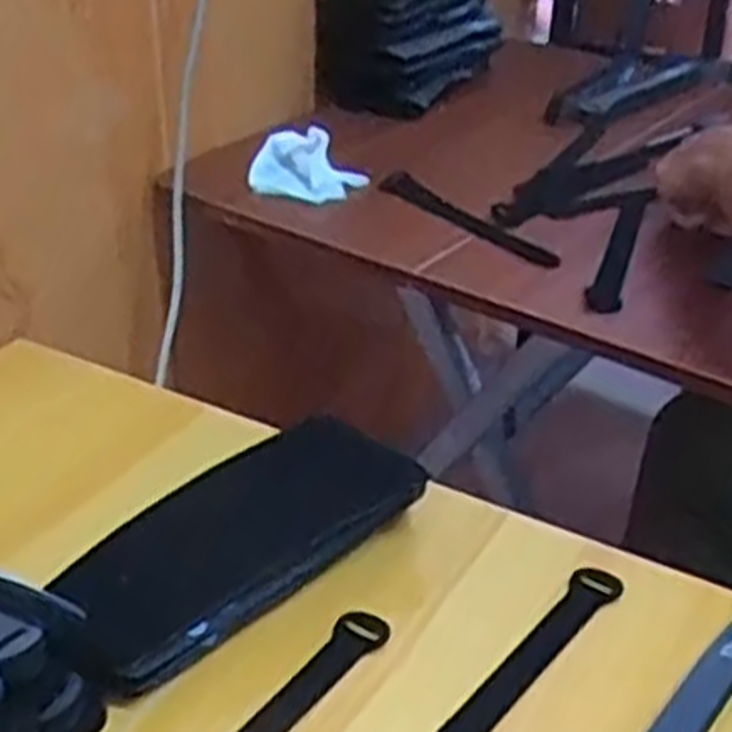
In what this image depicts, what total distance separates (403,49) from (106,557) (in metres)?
0.689

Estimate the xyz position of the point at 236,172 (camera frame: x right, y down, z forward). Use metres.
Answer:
(-0.105, -0.157, 0.930)

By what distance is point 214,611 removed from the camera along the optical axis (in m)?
0.537

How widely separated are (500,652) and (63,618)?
22.0cm

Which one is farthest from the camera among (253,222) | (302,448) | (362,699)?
(253,222)

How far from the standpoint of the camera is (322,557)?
0.573 m

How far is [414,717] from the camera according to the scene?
51.9cm

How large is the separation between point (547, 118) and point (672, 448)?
0.390 m

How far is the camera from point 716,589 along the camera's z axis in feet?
1.938

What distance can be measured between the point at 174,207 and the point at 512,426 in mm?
526

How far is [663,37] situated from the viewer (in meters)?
2.061

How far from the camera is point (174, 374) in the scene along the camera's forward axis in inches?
38.87

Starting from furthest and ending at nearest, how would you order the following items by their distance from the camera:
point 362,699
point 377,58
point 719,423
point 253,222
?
point 377,58 > point 253,222 > point 719,423 > point 362,699

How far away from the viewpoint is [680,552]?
0.872 m

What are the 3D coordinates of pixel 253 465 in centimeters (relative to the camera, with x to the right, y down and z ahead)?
(-5.8, 5.2, 58.5)

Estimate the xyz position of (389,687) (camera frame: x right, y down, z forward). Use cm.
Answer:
(1.1, 15.3, 53.1)

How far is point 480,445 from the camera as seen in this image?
3.270 ft

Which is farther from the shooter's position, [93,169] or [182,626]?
[93,169]

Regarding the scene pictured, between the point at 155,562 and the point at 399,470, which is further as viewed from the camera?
the point at 399,470

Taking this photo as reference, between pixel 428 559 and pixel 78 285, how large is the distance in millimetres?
479

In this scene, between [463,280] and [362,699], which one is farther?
[463,280]

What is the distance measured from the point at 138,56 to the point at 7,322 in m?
0.243

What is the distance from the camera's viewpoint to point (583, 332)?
77.8 cm
